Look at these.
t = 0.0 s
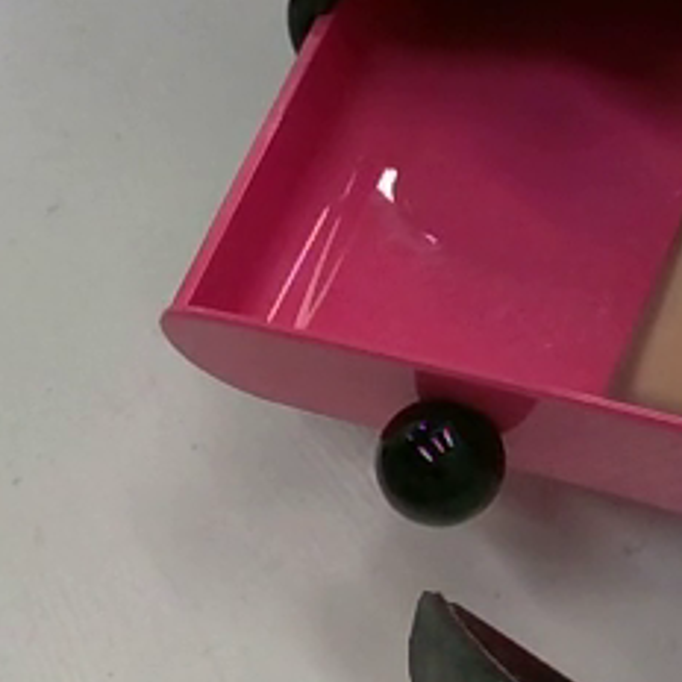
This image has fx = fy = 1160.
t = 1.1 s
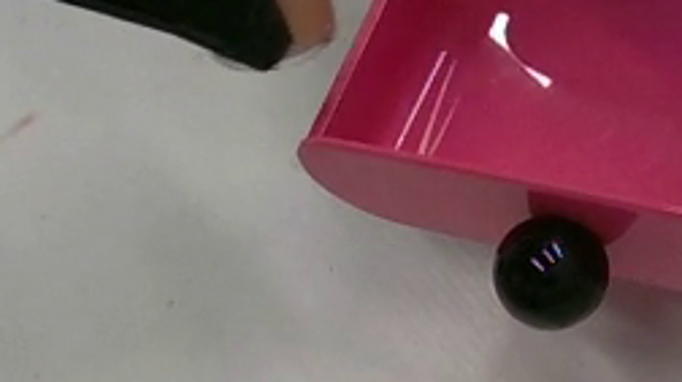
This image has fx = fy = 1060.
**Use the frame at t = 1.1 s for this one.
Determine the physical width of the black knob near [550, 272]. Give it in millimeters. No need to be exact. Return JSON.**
{"value_mm": 29}

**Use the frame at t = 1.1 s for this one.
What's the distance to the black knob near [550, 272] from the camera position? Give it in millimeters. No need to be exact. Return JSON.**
{"value_mm": 272}

